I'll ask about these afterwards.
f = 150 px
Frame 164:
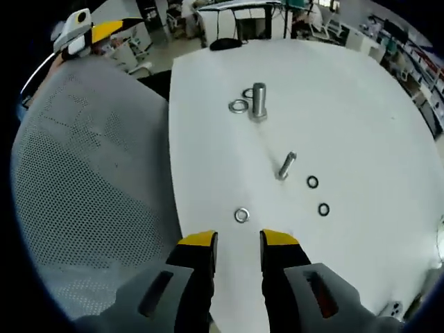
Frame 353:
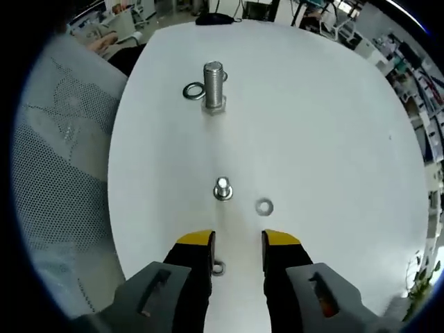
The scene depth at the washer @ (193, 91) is 0.19 metres.
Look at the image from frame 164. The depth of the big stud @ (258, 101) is 0.20 metres.
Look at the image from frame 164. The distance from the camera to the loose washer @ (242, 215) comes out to 0.18 metres.
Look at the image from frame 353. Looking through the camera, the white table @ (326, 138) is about 0.18 metres away.
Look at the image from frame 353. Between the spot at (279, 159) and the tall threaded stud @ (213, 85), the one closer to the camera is the tall threaded stud @ (213, 85).
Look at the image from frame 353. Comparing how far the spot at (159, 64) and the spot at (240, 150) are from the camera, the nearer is the spot at (240, 150).
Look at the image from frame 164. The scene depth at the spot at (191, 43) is 2.27 metres.
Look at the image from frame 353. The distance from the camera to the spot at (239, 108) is 0.18 metres.
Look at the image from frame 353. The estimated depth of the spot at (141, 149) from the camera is 0.16 metres.
